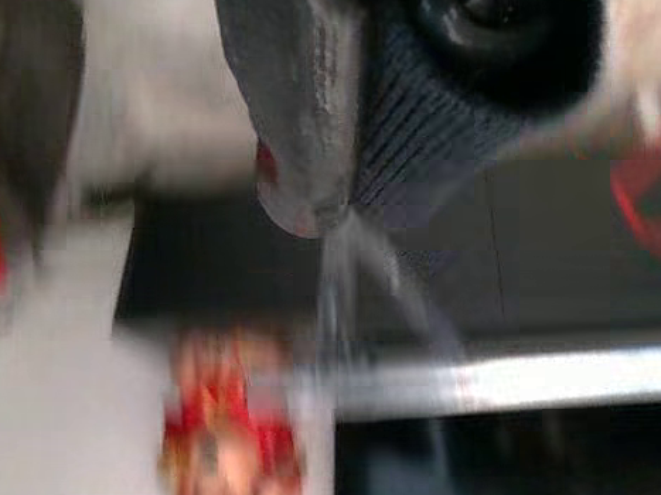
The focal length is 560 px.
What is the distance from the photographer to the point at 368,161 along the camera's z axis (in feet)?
0.24

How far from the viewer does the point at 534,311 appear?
0.91 m

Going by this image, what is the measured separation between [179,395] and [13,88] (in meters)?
0.64

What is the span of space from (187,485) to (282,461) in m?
0.20

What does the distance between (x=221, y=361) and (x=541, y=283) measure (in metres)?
0.61

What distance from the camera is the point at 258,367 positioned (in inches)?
43.31

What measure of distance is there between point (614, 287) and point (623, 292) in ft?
0.04

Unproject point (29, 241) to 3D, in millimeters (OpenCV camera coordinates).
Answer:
(-447, -10, 847)

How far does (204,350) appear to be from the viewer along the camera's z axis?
3.675 feet

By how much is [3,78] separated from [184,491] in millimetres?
792

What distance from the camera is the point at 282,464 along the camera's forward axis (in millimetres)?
1070

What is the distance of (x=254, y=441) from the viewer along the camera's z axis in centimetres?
107.5

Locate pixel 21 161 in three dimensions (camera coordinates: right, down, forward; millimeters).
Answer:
(-456, -127, 841)

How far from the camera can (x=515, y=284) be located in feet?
2.98

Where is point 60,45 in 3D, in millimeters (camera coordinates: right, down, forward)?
(-432, -323, 903)

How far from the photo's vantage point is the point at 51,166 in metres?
0.89

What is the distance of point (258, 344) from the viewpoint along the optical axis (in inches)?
43.44
